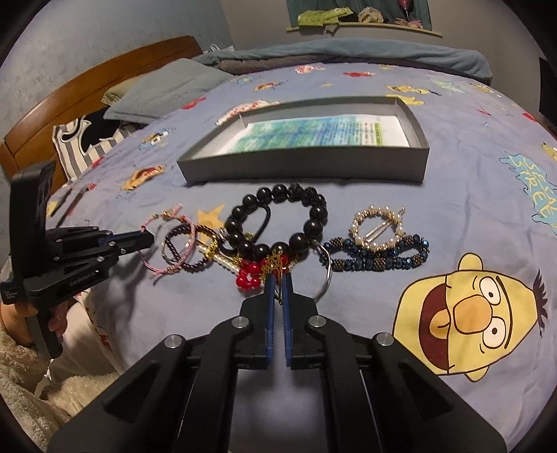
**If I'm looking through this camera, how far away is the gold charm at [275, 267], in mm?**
144

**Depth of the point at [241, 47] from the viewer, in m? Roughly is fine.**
1.79

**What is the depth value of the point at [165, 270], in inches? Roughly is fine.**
7

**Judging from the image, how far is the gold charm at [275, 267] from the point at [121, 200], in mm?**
324

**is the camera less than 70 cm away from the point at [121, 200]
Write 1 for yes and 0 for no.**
1

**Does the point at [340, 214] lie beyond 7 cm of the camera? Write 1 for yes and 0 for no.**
1

